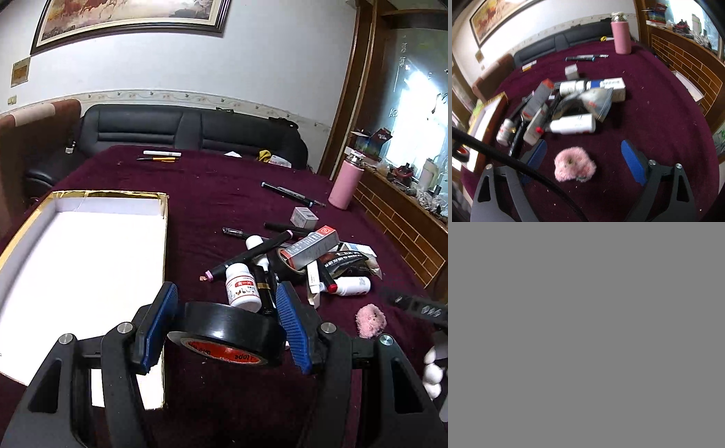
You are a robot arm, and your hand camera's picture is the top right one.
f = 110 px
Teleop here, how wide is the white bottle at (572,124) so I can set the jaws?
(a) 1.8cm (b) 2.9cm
b
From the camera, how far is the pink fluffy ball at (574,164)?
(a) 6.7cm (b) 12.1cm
b
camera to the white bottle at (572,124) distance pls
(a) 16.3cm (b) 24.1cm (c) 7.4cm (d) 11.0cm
a
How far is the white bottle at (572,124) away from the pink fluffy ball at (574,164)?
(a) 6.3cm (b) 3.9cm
a
